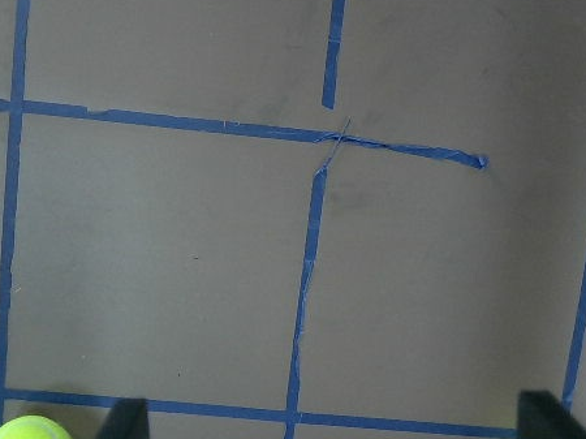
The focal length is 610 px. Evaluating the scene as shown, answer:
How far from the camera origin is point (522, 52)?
48.2cm

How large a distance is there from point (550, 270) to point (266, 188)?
0.249 meters

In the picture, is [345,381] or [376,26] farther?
[345,381]

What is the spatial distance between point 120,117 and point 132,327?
0.172m

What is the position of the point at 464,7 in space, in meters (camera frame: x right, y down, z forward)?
(0.136, -0.168, 0.474)

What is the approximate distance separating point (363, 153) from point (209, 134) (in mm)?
126

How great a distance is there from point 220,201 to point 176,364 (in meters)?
0.142

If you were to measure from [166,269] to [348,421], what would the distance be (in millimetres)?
203

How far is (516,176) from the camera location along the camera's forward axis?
49.9cm

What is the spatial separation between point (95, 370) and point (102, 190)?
5.95 inches

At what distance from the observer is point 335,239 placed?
500 mm

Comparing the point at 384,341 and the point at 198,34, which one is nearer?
the point at 198,34

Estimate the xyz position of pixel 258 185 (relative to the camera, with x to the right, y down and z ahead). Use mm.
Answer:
(-28, -27, 488)

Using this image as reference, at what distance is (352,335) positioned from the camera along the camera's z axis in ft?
1.687

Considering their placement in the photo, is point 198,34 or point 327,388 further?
point 327,388

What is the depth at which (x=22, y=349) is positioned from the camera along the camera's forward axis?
19.66 inches

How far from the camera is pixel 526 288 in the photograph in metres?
0.516

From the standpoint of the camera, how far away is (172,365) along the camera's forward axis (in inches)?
20.06

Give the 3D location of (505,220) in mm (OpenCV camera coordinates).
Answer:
(177, 1, 505)

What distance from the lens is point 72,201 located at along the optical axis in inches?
18.94

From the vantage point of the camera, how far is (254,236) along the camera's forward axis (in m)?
0.495
